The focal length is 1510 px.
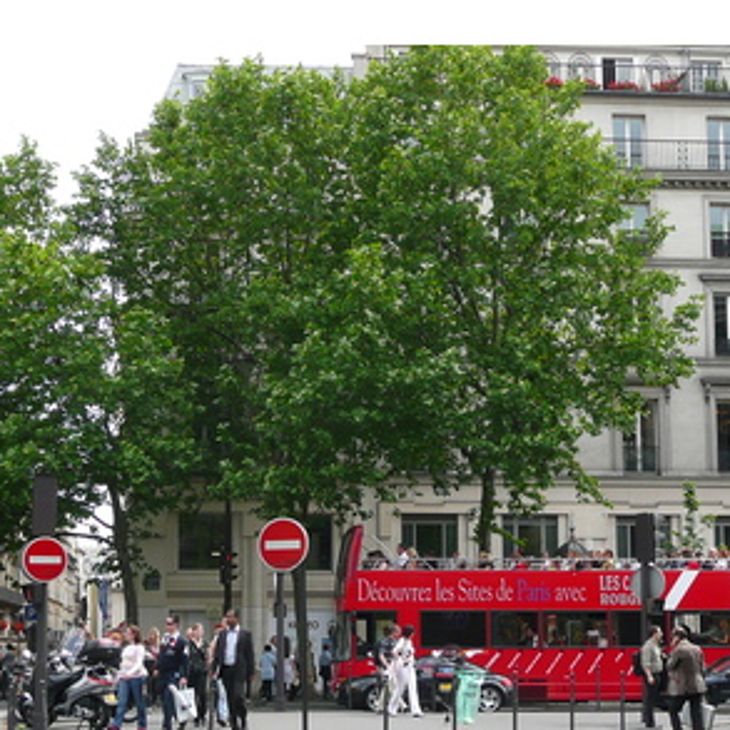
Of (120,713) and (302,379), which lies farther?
(302,379)

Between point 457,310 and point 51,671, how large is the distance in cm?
1882

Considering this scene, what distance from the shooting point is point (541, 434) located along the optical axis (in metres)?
37.7

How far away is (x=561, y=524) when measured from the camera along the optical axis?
48665 millimetres

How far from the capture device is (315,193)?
129 ft

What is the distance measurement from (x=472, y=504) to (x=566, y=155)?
13.0 meters

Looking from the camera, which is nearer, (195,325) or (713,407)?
(195,325)

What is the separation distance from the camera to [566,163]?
39965 millimetres

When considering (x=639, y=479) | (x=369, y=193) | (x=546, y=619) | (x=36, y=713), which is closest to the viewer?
(x=36, y=713)

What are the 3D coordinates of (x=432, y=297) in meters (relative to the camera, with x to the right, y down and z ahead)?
(1.65, -1.65, 37.56)

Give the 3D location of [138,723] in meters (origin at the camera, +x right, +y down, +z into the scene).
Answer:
(-3.72, 5.89, 24.39)

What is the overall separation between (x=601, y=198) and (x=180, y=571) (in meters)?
17.8

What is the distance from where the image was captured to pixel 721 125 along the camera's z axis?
5366cm

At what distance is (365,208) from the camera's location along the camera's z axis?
40186 mm

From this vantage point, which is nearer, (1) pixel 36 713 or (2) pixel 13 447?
(1) pixel 36 713

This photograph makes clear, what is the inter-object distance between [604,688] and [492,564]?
3.86 meters

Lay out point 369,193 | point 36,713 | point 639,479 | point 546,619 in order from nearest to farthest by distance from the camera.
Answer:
point 36,713, point 546,619, point 369,193, point 639,479

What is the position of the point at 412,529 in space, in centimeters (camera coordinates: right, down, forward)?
(153, 530, 4862)

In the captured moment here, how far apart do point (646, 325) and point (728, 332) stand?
12.0 m

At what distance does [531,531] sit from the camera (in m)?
48.8

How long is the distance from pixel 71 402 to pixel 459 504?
51.4ft

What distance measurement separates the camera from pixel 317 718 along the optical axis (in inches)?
1170

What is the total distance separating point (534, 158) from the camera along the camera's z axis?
39.8 meters
